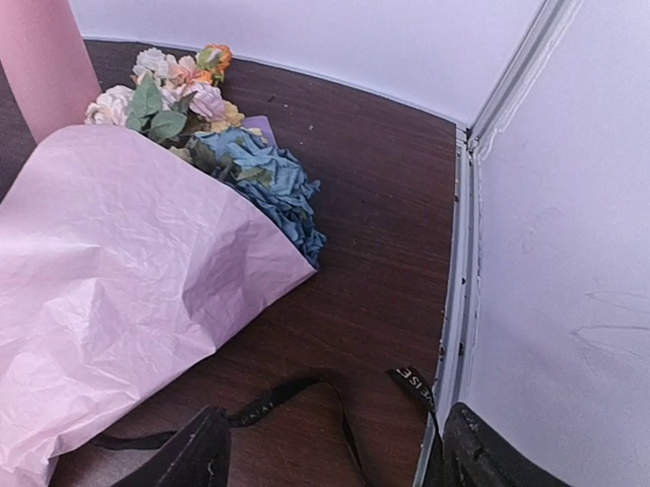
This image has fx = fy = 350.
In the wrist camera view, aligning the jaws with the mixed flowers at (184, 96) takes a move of 16 cm to the left and 10 cm up.
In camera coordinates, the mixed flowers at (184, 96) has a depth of 32 cm.
